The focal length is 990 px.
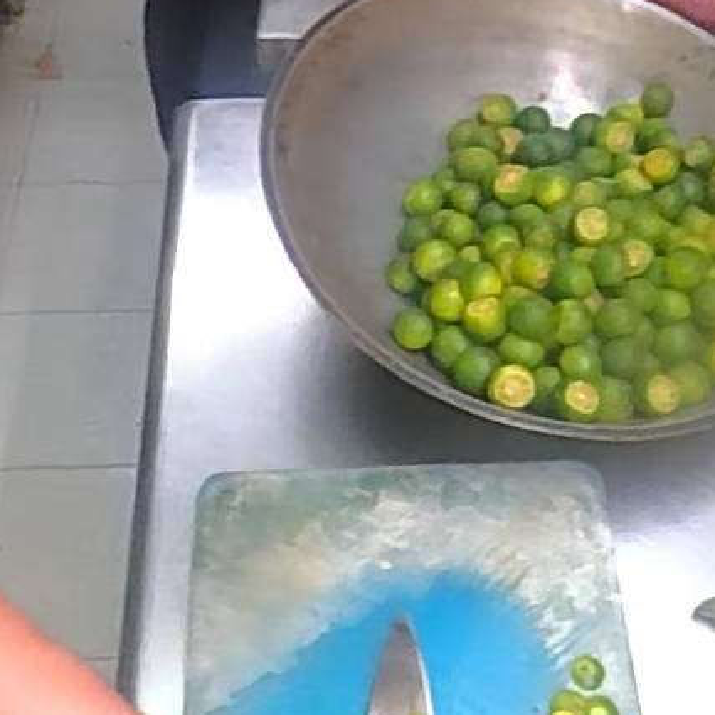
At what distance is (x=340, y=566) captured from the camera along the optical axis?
0.55 meters

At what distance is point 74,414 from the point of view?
1.49m

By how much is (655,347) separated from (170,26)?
4.177 feet

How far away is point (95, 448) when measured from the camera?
1.46 metres

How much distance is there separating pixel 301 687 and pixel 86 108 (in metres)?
1.62

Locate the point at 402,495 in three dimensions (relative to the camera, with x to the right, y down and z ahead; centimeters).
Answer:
(2.7, 8.1, 57.7)

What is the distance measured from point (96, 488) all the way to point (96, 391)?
16.8cm

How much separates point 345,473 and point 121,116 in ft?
4.78

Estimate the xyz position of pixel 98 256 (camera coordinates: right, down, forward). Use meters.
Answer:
(-0.435, -0.169, 1.675)

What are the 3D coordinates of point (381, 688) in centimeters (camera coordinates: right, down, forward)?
(1.2, 17.4, 51.3)

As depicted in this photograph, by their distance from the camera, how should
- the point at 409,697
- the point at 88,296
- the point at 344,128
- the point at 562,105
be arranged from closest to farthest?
1. the point at 409,697
2. the point at 344,128
3. the point at 562,105
4. the point at 88,296

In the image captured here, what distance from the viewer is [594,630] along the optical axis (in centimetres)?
53.5

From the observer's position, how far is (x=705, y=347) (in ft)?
1.91

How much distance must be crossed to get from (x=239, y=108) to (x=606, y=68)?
0.27 meters

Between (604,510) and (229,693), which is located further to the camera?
(604,510)

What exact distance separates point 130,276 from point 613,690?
4.169 feet

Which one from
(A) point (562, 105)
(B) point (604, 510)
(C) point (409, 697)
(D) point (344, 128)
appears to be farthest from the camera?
(A) point (562, 105)

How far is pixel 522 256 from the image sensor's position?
0.59 meters

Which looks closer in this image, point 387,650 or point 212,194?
point 387,650

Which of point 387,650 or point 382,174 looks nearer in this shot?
point 387,650

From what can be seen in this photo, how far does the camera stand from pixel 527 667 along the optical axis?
1.721 ft

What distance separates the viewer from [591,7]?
710mm

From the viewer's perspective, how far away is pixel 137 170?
1.78m
